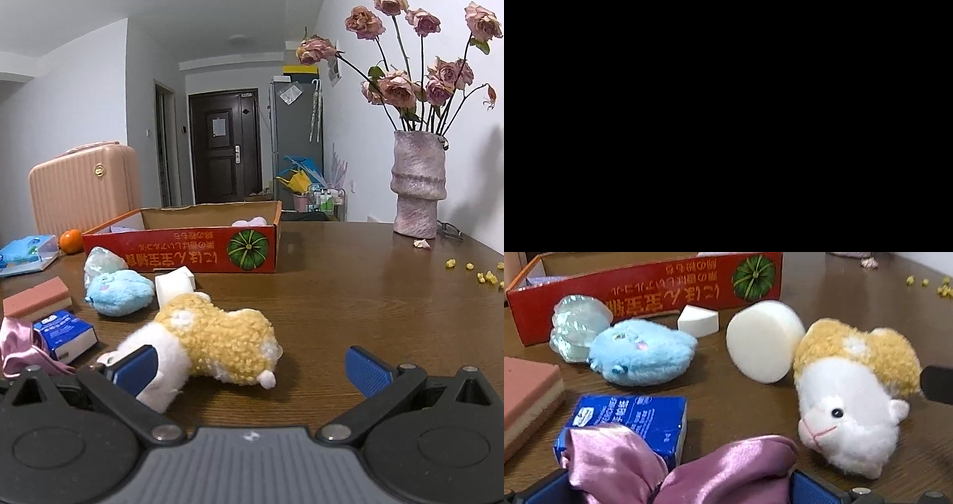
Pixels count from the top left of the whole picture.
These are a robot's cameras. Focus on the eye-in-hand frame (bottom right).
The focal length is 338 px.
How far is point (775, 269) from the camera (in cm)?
38.6
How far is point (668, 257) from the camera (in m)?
0.565
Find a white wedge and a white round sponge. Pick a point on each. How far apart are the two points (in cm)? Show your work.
White wedge: pixel (697, 320), depth ≈ 33.6 cm
White round sponge: pixel (763, 346), depth ≈ 24.9 cm
Gap in the image plane ≈ 6.0 cm
Depth gap = 33.6 − 24.9 = 8.7 cm
Distance = √(gap in the image plane² + depth gap²) = √(6.0² + 8.7²) = 10.6 cm
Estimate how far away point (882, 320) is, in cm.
36.4
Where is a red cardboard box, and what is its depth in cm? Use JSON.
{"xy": [649, 286], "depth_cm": 36.3}
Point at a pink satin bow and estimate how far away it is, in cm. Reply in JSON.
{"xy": [679, 501], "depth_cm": 12.1}
